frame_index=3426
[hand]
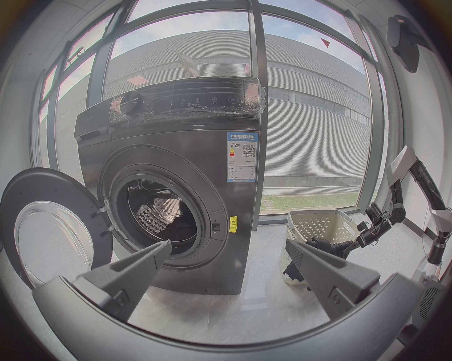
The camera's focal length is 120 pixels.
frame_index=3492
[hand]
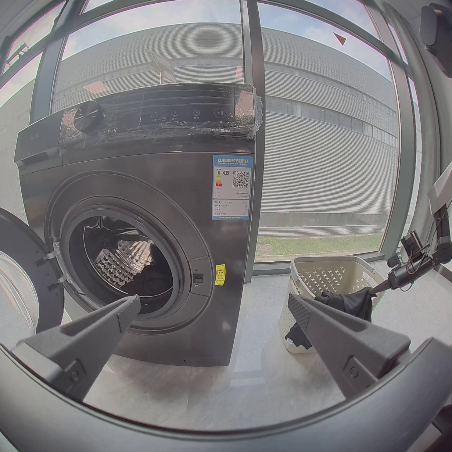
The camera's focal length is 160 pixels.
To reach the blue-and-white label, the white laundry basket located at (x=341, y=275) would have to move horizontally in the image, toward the left.
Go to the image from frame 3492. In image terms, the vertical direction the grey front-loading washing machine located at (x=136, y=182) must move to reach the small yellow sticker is down.
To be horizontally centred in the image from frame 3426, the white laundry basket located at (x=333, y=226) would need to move left.
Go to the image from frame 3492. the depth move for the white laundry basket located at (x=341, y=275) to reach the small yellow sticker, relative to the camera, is closer
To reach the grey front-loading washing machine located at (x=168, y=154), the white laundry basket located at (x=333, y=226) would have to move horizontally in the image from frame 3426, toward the left.
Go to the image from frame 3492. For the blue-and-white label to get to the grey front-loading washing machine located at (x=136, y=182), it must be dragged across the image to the left.
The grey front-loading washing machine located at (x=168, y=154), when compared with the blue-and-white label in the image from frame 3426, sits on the left.
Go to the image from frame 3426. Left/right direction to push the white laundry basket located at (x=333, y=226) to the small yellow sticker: left.
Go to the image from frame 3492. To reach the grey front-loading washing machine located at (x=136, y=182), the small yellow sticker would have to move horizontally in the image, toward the left.
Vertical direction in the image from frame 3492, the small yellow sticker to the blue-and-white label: up.
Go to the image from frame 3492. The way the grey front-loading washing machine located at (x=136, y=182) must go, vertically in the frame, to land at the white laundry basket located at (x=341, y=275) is down.
